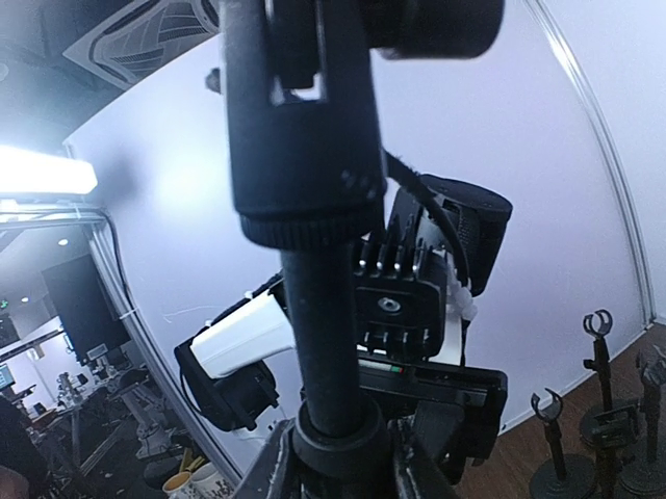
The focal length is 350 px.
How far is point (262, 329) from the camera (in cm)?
30.0
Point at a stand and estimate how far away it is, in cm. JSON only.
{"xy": [565, 477], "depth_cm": 5.4}
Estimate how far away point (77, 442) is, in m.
2.33
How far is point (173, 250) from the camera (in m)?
0.59
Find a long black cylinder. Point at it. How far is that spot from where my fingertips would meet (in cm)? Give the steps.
Where the fingertips would meet: at (343, 436), depth ≈ 9.2 cm
Long black cylinder: at (317, 278), depth ≈ 5.5 cm
Ahead = object depth - fingertip depth = 5.5 - 9.2 = -3.7 cm
Right of the fingertips ≈ -0.5 cm
Down from the fingertips ≈ -5.0 cm
Total distance = √(ahead² + right² + down²) = √((-3.7)² + (-0.5)² + (-5.0)²) = 6.2 cm
